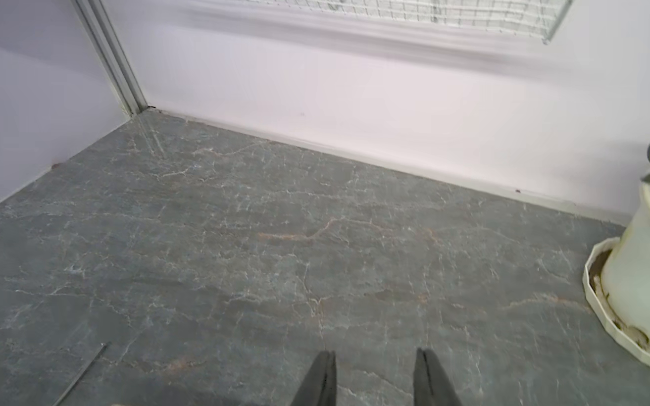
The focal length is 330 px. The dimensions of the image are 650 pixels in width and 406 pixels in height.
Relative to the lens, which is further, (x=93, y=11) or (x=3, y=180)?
(x=93, y=11)

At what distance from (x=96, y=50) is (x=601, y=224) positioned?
36.76 inches

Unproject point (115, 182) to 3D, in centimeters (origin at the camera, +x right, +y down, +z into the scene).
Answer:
(-33.5, -3.3, 59.4)

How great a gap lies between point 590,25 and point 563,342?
350 mm

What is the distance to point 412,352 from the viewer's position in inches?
14.07

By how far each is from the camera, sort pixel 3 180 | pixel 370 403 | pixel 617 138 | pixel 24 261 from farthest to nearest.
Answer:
pixel 3 180, pixel 24 261, pixel 617 138, pixel 370 403

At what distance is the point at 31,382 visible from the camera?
0.385 m

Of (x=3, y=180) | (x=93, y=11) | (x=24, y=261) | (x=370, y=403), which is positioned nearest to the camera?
(x=370, y=403)

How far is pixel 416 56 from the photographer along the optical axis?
18.51 inches

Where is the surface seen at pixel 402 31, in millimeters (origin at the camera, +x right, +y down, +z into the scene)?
(114, -231, 458)

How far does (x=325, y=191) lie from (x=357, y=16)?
250mm

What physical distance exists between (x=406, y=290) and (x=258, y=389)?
0.188 m

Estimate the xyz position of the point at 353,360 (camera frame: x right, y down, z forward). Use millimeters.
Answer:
(33, 154, 359)

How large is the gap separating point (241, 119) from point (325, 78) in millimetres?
220

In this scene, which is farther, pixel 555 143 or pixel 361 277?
pixel 555 143

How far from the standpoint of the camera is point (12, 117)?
1.993 feet

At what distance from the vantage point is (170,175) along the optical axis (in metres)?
0.596

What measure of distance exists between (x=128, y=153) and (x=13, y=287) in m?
0.257

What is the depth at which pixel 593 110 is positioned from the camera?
40.5cm

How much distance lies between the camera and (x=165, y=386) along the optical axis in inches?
14.41

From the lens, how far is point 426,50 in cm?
45.9

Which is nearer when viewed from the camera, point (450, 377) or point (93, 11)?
point (450, 377)

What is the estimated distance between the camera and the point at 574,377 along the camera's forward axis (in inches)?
12.60
